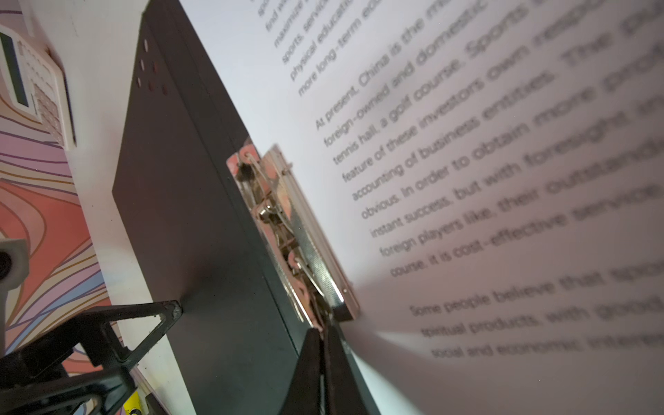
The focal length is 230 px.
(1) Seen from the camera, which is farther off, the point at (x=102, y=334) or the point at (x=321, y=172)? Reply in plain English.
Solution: The point at (x=102, y=334) is further away.
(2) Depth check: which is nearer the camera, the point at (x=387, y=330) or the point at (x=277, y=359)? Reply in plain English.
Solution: Going with the point at (x=387, y=330).
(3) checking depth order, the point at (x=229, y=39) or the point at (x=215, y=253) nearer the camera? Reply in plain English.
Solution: The point at (x=229, y=39) is closer.
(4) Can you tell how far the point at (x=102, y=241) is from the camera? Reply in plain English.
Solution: I'd say 0.406 m.
